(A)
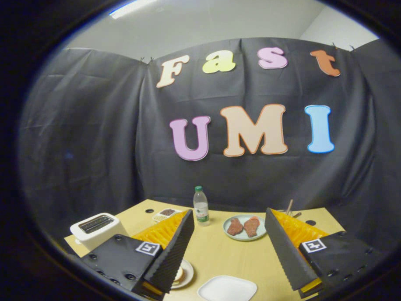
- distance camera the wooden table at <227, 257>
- 35.3 centimeters
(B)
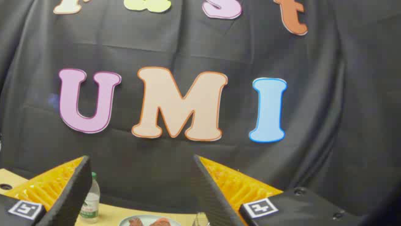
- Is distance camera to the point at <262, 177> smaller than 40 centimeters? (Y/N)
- N
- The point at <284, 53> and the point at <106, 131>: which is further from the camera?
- the point at <284, 53>
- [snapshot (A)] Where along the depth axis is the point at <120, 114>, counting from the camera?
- 94.3 centimeters
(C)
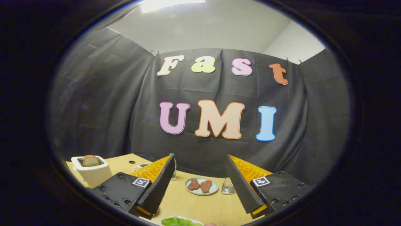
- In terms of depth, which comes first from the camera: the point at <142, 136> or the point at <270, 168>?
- the point at <270, 168>
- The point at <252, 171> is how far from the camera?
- 8.9 centimeters
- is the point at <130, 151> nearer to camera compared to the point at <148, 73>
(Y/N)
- Y
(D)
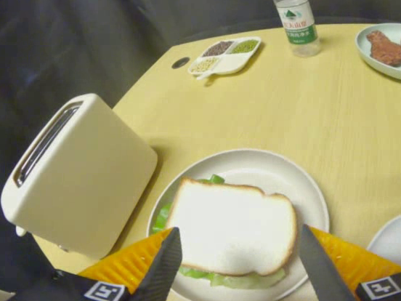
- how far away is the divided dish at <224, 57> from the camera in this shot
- 49.4 centimeters
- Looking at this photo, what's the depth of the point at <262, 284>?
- 19.2 centimeters
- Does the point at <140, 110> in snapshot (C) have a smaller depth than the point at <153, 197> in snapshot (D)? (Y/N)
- N
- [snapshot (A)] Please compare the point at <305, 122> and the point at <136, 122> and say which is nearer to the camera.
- the point at <305, 122>
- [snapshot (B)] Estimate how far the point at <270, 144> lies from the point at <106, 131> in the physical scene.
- 68.8 centimeters
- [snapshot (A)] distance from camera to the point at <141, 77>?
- 108.3 centimeters
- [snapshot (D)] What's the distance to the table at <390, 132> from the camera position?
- 23.1 centimeters
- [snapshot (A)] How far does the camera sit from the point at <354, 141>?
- 47.8 centimeters
